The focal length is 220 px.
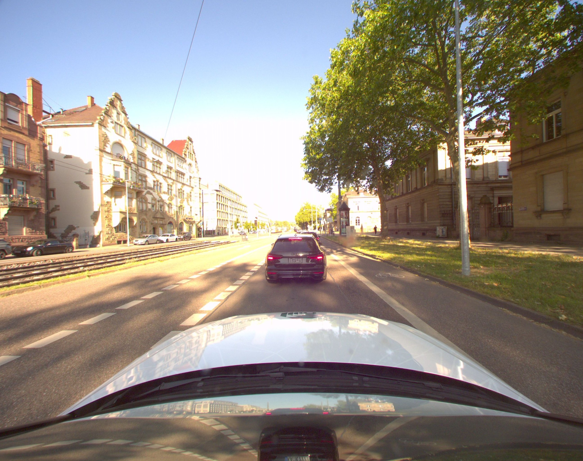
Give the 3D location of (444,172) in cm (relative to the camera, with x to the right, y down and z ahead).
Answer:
(1471, -551, 2160)

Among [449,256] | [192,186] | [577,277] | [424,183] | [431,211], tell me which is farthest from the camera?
[192,186]

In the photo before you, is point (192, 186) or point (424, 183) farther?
point (192, 186)

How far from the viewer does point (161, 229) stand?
138 feet

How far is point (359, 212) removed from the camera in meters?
64.3

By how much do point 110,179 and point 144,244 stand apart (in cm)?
961

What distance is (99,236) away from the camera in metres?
28.6

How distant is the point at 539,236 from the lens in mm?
12613

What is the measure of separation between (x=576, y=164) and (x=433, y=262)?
34.0 feet

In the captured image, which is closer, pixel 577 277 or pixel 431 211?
pixel 577 277

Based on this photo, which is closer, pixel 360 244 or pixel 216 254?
pixel 216 254

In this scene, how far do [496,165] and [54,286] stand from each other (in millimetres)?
31604

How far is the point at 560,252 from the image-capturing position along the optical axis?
28.5 feet

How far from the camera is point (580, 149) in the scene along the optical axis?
1056 centimetres

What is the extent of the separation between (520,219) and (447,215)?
305 inches

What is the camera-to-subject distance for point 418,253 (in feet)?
34.7

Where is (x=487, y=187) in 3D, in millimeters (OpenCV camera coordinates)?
(18758, -3970, 21279)

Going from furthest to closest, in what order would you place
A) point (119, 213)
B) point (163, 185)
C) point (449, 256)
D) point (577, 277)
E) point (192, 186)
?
1. point (192, 186)
2. point (163, 185)
3. point (119, 213)
4. point (449, 256)
5. point (577, 277)

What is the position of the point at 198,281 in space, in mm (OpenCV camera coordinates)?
(-2996, 1595, 6764)

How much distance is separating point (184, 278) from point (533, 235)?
18778mm

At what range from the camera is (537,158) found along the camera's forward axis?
495 inches

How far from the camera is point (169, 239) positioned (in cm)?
3691

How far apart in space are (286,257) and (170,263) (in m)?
7.30
